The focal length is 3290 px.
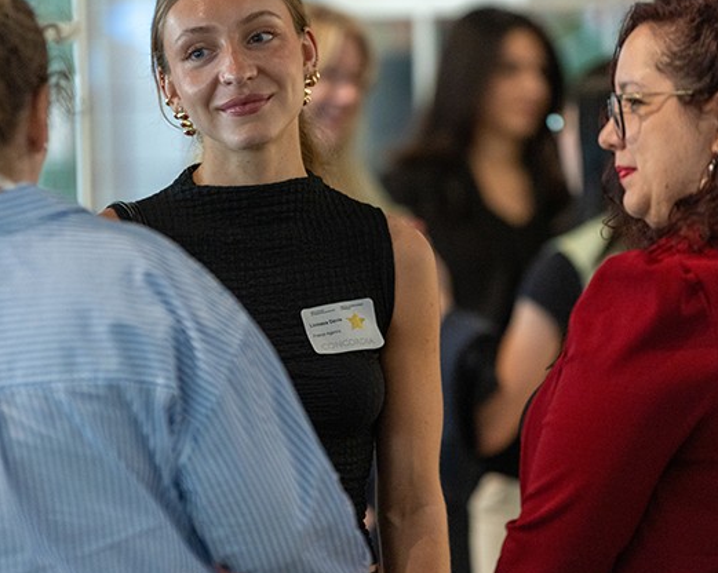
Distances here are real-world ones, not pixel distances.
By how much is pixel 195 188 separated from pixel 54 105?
0.94 m

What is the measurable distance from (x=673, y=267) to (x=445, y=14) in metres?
13.4

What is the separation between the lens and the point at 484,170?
917 centimetres

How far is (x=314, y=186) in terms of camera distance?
4491 millimetres

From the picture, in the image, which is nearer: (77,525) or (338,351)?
(77,525)

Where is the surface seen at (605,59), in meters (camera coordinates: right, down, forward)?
(0.66, -0.61, 8.82)

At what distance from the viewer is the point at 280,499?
317 cm

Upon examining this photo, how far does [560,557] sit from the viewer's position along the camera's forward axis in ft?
13.0

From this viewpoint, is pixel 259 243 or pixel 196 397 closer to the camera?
pixel 196 397

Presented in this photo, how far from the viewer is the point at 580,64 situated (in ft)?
56.5

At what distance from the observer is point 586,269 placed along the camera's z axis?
7498 mm

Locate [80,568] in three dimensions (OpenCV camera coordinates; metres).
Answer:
(-0.26, 0.26, 3.07)

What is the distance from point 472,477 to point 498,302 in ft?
4.11

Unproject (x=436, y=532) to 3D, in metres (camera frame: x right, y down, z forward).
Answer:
(0.10, 0.33, 4.40)

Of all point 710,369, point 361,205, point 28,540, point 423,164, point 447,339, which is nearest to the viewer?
point 28,540

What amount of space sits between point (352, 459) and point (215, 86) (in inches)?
20.9

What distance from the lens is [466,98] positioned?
9.17 meters

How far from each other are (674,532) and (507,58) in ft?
17.5

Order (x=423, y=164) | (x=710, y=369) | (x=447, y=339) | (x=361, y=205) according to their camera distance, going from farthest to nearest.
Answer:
(x=423, y=164) > (x=447, y=339) > (x=361, y=205) > (x=710, y=369)

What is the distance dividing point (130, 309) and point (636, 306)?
0.99m

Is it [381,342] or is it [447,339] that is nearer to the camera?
[381,342]

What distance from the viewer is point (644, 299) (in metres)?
3.88

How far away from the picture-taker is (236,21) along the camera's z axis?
438 cm
